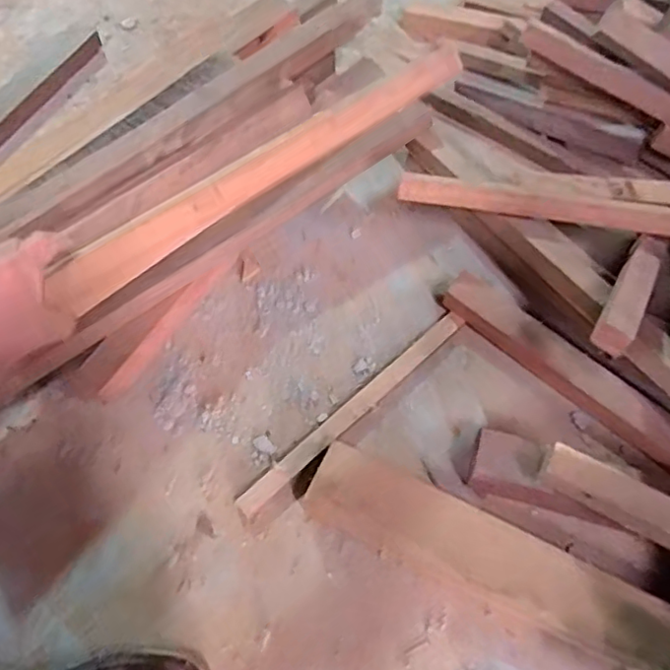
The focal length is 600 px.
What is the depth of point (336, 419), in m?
0.722
